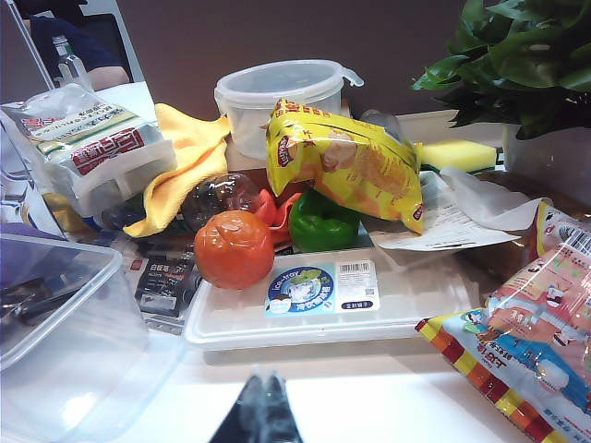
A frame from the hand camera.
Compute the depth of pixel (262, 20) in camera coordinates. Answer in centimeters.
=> approximately 65.8 cm
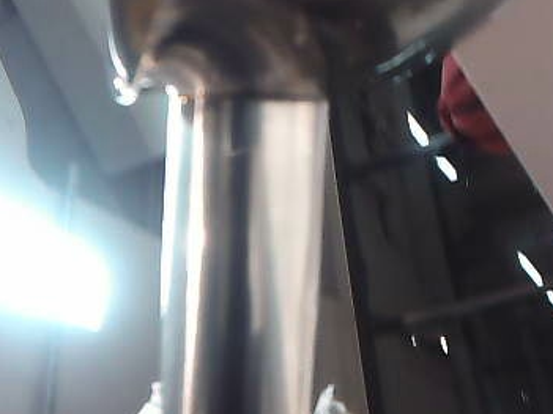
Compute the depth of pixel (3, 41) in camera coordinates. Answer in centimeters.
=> approximately 179.3 cm
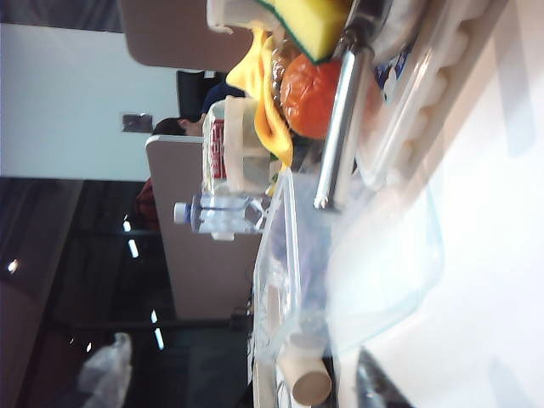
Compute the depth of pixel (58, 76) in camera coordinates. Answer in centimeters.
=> approximately 232.7 cm
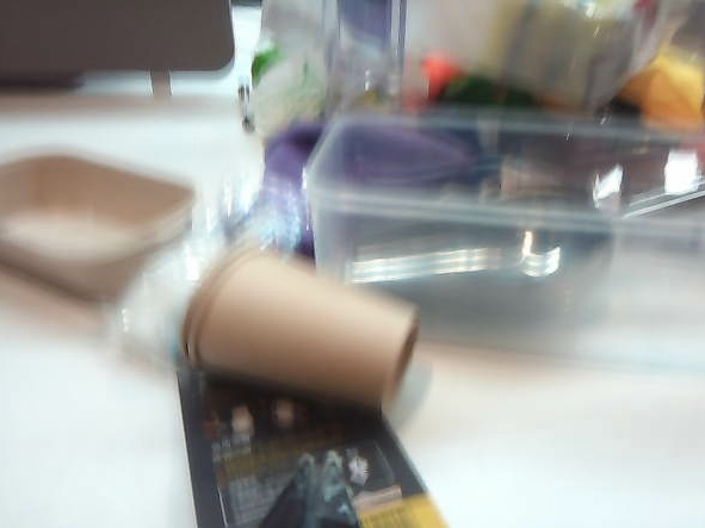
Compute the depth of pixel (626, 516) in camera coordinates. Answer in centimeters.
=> approximately 22.8 cm
